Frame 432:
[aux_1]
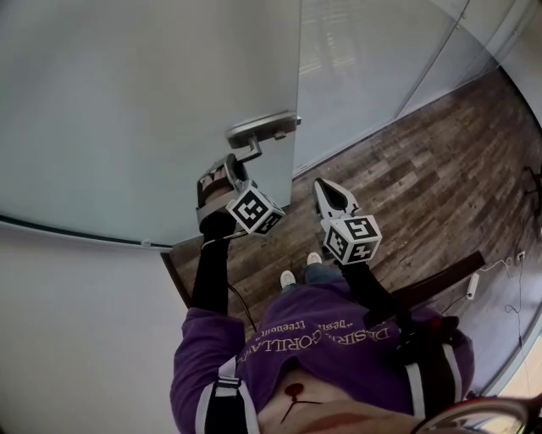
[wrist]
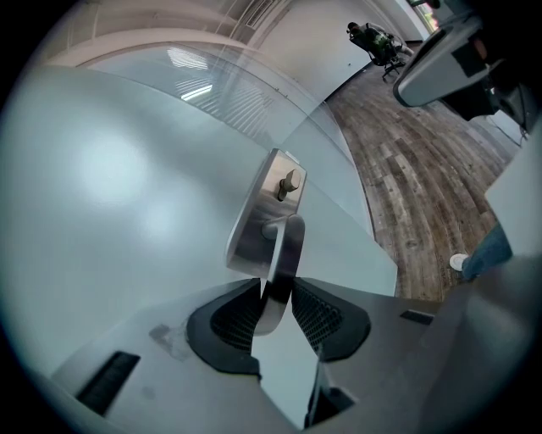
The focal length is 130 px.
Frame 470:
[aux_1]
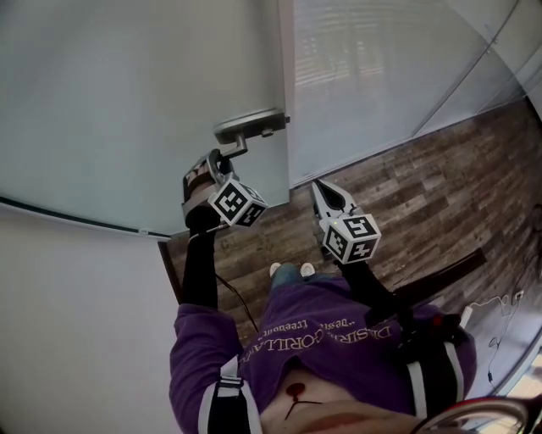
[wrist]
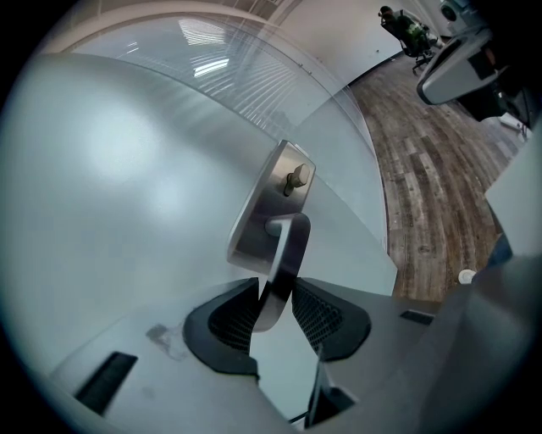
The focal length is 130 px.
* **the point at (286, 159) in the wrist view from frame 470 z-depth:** 15.1cm
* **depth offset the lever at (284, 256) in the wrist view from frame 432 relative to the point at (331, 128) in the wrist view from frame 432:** -132.8cm
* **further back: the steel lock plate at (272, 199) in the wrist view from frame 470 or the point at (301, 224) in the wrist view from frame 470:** The steel lock plate at (272, 199) in the wrist view from frame 470
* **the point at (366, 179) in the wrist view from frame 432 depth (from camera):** 111.9cm
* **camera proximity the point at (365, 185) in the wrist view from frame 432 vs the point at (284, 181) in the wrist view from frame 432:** The point at (284, 181) in the wrist view from frame 432
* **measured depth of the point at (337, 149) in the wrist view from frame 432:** 114.0cm
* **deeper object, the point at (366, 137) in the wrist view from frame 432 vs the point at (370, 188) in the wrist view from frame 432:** The point at (366, 137) in the wrist view from frame 432
